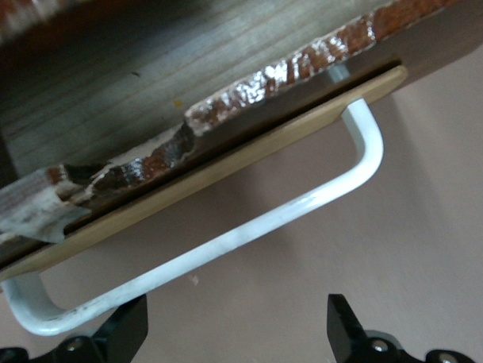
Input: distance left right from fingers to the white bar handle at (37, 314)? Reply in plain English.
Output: The sideways correction needed to align the end effector with the white bar handle at (37, 314) is 8.2 centimeters to the left.
